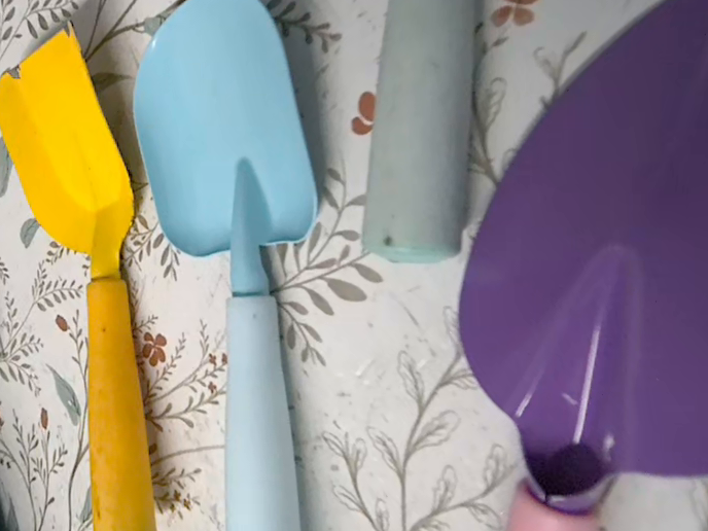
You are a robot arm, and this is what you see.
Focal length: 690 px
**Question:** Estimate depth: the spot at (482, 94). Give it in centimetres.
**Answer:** 20.8 cm

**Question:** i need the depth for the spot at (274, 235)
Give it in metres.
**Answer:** 0.240 m

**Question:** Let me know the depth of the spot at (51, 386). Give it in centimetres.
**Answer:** 31.8 cm

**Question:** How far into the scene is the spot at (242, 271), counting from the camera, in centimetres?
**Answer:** 23.6 cm

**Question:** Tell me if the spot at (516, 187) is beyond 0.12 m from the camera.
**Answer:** Yes

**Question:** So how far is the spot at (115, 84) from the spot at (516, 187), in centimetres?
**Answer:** 17.2 cm

